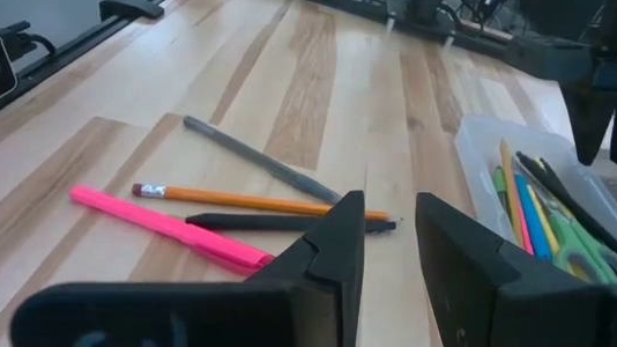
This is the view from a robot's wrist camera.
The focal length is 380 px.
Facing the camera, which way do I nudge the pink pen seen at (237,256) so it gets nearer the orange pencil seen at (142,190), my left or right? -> right
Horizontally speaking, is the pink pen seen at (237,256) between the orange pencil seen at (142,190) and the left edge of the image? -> no
